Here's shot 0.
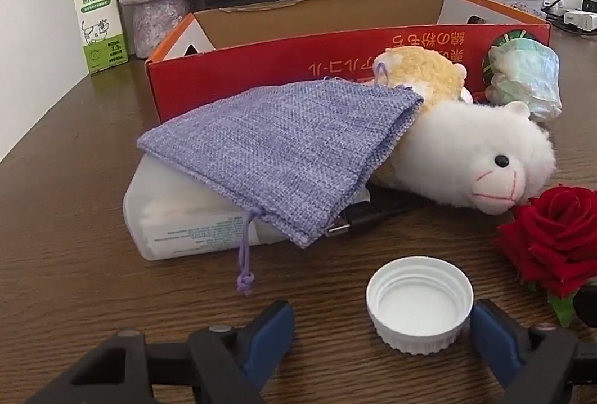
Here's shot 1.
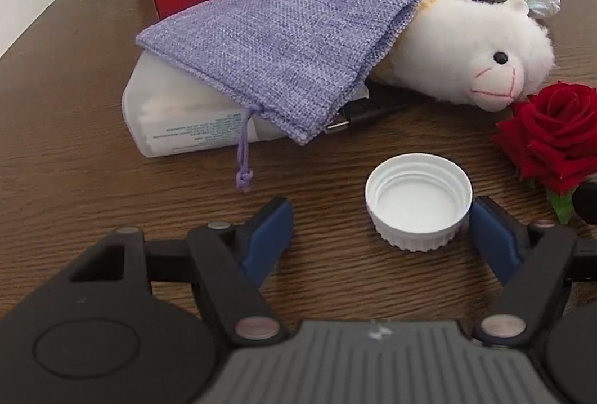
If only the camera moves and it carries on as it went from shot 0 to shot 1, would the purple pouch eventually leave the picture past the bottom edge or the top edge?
The top edge.

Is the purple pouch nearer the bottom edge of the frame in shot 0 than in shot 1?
Yes.

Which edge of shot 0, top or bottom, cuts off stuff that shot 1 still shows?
Bottom.

